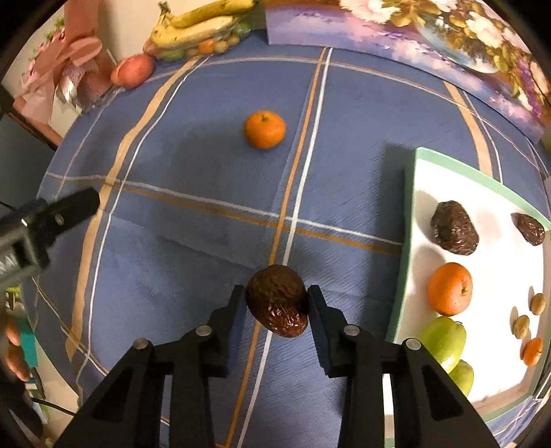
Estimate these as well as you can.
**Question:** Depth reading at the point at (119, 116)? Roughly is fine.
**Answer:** The camera is separated from the point at (119, 116) by 24 cm.

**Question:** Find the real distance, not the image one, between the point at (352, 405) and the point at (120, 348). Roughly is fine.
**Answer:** In the real scene, the point at (352, 405) and the point at (120, 348) are separated by 21 cm, point to point.

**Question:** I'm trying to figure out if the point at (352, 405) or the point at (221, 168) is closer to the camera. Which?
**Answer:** Checking the point at (352, 405) against the point at (221, 168), the one with less depth is the point at (352, 405).

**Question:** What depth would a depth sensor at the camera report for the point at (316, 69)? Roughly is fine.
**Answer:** The range from the camera to the point at (316, 69) is 20 cm.

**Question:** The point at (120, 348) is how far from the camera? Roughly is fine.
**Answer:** From the lens, the point at (120, 348) is about 14 cm away.

